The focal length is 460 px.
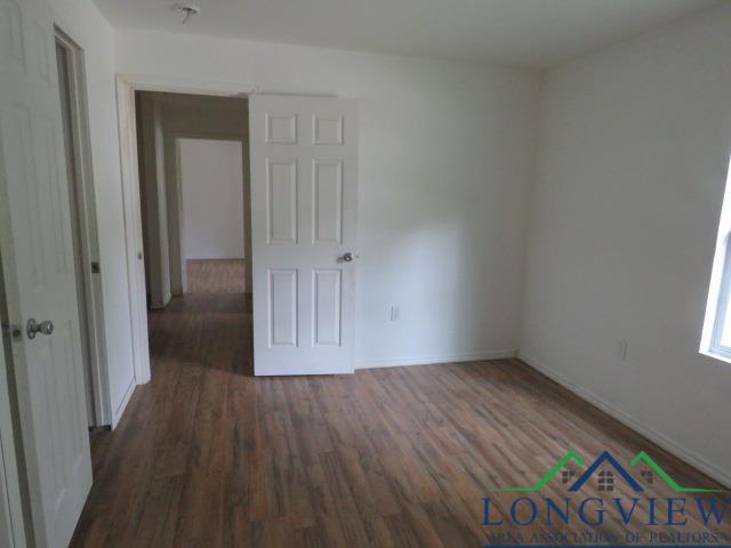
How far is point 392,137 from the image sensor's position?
3465mm

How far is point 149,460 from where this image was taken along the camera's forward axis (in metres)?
2.36

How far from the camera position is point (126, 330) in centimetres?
305

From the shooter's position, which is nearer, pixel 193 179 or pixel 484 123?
pixel 484 123

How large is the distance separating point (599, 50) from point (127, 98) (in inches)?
125

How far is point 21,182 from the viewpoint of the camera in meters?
1.43

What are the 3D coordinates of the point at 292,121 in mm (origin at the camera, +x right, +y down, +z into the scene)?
(-505, -1062, 3189)

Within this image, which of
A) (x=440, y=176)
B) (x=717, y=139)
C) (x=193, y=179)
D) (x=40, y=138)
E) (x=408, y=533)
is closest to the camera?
(x=40, y=138)

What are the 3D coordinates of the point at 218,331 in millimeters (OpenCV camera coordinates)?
(-1461, 574, 4559)

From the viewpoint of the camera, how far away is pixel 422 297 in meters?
3.74

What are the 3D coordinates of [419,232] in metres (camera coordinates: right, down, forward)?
(0.43, -0.33, 3.64)

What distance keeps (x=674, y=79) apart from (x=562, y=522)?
240cm

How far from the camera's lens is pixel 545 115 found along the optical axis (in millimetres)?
3643

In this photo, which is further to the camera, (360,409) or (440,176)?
(440,176)

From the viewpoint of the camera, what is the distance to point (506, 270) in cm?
391

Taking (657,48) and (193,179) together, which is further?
(193,179)

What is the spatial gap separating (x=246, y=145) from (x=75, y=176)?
376 cm

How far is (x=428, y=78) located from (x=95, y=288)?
2684mm

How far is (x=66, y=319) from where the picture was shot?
181 cm

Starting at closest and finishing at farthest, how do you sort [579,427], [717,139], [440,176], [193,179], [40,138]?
1. [40,138]
2. [717,139]
3. [579,427]
4. [440,176]
5. [193,179]

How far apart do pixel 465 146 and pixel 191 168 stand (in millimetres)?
6835

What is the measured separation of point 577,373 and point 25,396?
10.6ft

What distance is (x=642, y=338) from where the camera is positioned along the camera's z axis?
279cm
